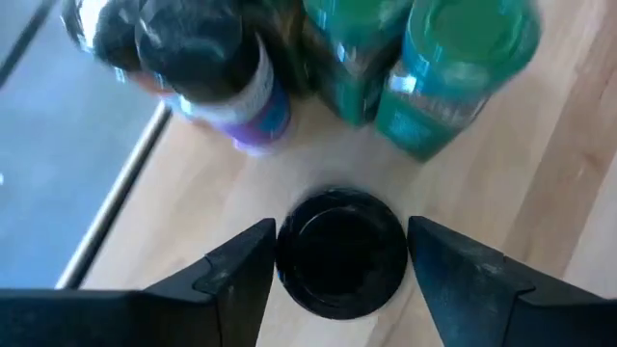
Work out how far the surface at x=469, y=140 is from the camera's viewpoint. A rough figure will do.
I'd estimate 0.25 m.
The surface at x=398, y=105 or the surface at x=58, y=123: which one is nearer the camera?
The surface at x=398, y=105, I think.
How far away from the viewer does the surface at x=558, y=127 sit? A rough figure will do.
Roughly 0.24 m.
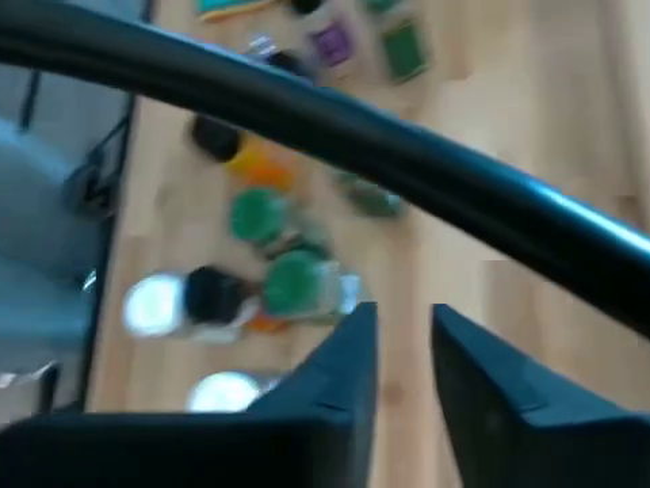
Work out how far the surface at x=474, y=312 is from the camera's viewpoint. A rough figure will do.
I'd estimate 0.36 m.
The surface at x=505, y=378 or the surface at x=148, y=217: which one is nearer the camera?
The surface at x=505, y=378, I think.
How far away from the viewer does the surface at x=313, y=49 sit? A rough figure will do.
Roughly 0.43 m.
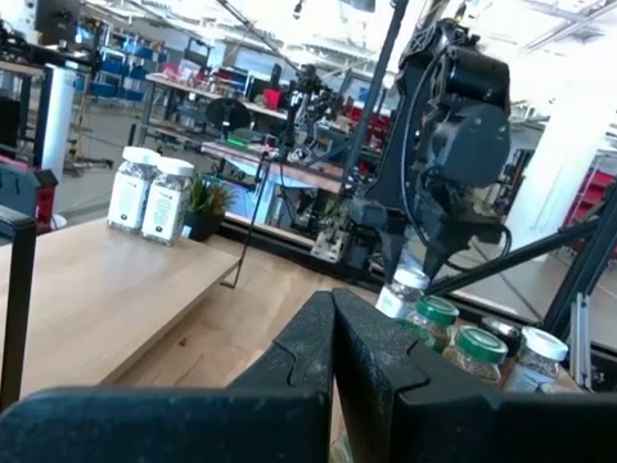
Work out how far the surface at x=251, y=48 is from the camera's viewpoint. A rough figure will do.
I'd estimate 4.07 m.
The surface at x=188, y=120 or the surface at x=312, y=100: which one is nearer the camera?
The surface at x=312, y=100, I think.
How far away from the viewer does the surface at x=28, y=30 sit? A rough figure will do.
Roughly 2.97 m.
